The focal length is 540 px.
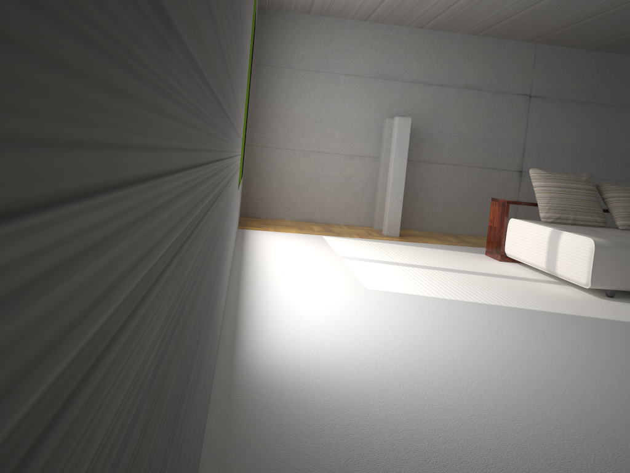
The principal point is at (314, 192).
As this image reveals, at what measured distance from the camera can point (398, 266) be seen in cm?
539

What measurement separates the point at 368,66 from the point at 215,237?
24.0 feet

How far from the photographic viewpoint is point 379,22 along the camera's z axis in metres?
8.31

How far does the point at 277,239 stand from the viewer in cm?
637

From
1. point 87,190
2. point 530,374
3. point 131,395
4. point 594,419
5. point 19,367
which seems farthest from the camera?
point 530,374

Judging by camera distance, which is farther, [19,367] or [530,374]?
[530,374]

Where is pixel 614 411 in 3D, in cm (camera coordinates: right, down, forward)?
(133, 97, 242)

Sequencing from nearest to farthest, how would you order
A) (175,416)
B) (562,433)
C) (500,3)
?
(175,416), (562,433), (500,3)

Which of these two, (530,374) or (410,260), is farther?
(410,260)

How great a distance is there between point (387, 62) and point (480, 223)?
9.77ft

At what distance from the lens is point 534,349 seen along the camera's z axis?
3.19 metres

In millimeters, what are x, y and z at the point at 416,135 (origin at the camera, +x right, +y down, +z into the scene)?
(1602, -908, 8554)

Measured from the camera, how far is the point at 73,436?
0.27 metres

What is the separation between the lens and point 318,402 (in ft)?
7.30

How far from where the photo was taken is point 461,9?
7253mm

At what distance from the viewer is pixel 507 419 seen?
7.34 feet

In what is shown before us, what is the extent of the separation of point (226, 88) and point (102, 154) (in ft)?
3.77

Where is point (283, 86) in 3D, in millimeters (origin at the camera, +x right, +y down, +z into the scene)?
(-481, -1614, 8260)

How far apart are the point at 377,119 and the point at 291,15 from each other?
6.69ft

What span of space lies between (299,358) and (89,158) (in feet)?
8.44

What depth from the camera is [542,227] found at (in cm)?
557

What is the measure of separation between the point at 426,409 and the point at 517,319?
183cm
